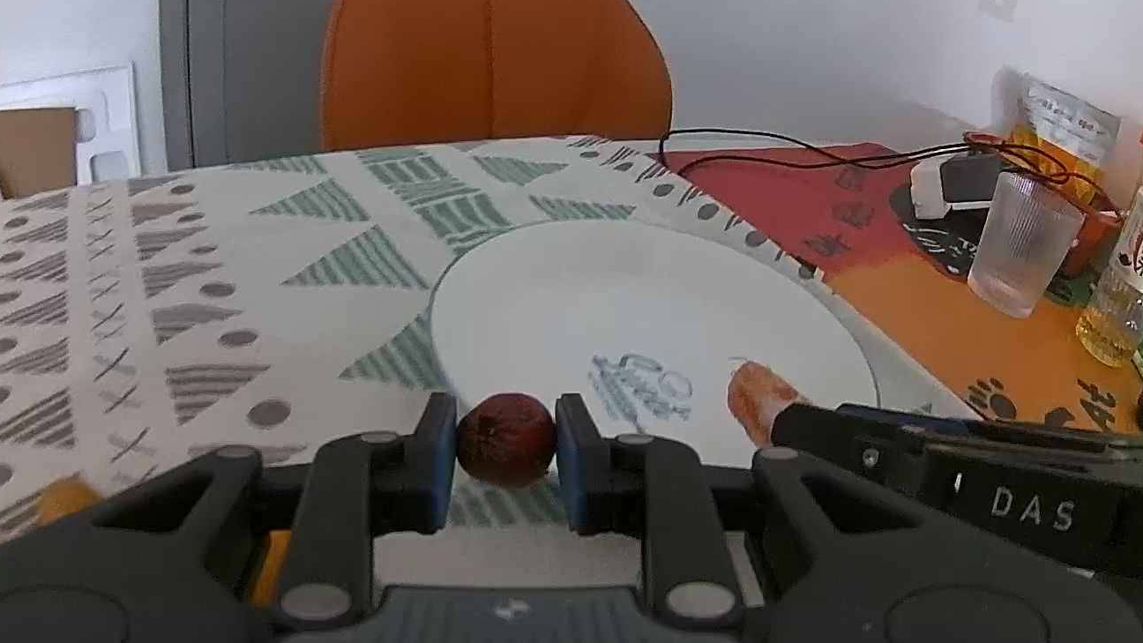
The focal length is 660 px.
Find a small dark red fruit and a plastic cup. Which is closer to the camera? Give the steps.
Small dark red fruit: at (508, 430), depth ≈ 12.9 cm
Plastic cup: at (1033, 224), depth ≈ 40.1 cm
Compare the depths: 12.9 < 40.1
Answer: small dark red fruit
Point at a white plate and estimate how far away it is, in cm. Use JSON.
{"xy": [640, 319], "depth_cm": 34.1}
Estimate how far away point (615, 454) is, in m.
0.104
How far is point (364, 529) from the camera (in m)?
0.074
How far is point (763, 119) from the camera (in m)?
1.027
